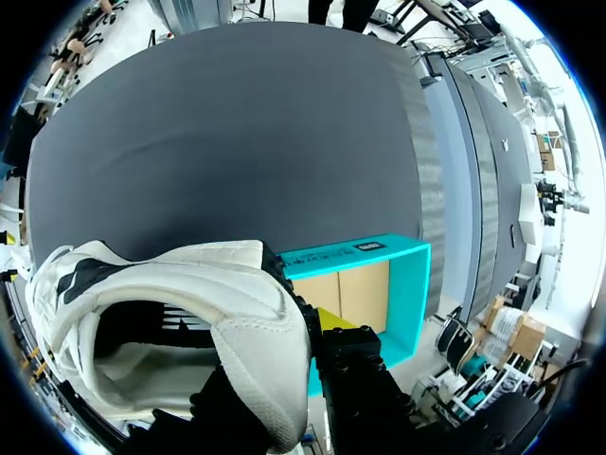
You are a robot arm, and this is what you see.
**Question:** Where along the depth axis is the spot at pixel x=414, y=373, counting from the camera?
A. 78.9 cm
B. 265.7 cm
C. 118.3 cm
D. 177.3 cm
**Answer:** D

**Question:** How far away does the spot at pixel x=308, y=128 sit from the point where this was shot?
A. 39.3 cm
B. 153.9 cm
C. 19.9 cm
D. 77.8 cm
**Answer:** A

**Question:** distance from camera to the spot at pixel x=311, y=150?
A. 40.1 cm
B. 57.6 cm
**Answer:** A

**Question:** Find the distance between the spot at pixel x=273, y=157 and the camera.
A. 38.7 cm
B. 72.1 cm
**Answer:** A

